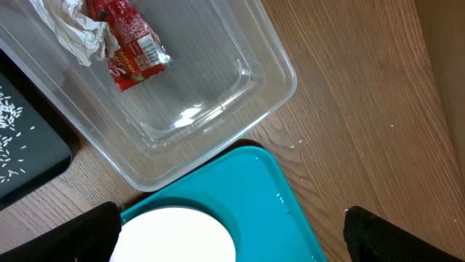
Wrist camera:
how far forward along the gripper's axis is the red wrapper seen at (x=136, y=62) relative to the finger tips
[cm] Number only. 19.7
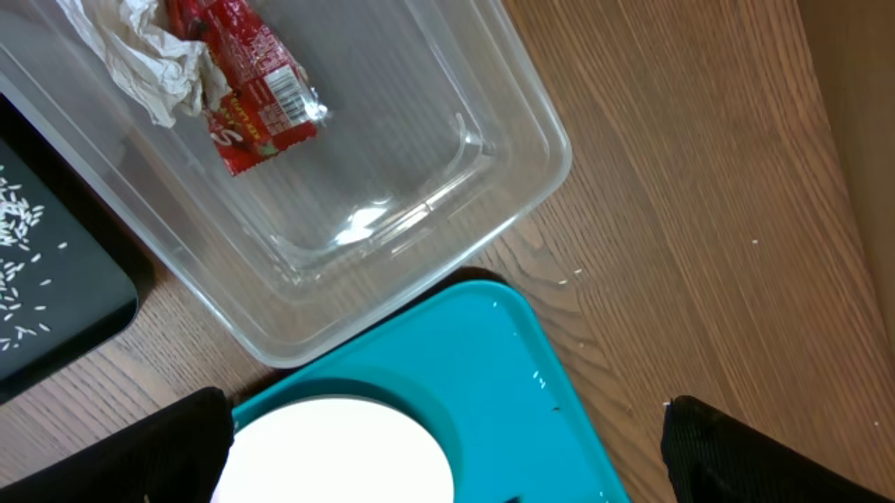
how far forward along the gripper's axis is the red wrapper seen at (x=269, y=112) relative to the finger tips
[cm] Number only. 20.4
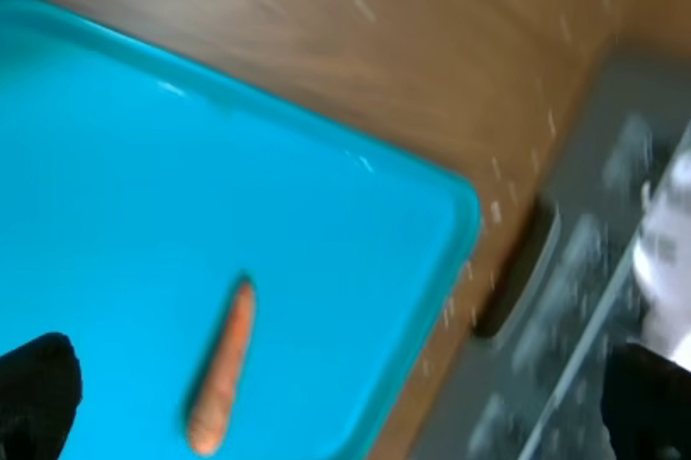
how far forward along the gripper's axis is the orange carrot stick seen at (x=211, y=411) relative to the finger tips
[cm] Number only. 19.3
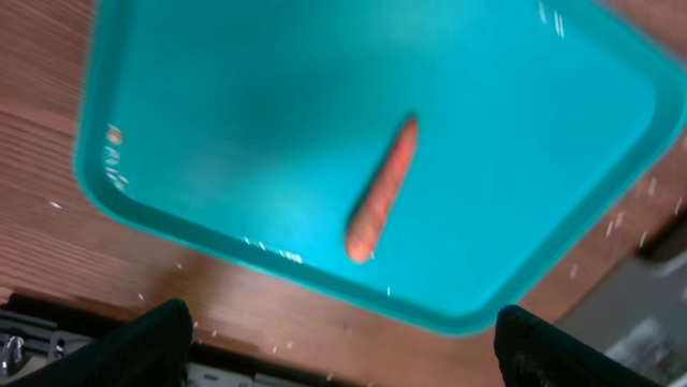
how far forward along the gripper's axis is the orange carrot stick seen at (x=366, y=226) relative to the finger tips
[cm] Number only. 17.9
